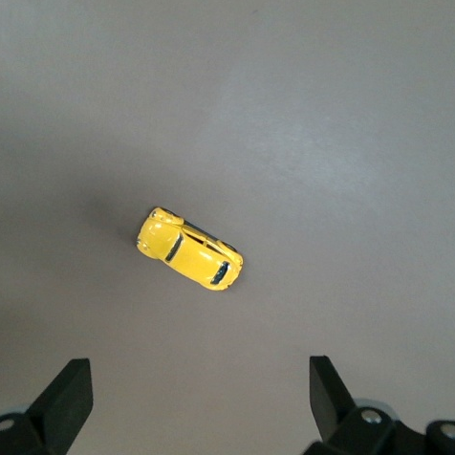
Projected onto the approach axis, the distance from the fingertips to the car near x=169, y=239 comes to 17.3 centimetres.
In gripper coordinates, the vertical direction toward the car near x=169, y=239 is up.
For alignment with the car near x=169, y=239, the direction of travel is left.
